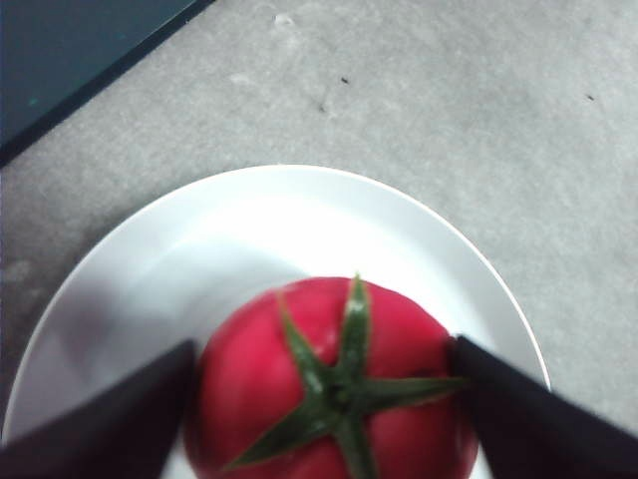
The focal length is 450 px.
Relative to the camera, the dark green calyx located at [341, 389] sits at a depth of 10 cm.
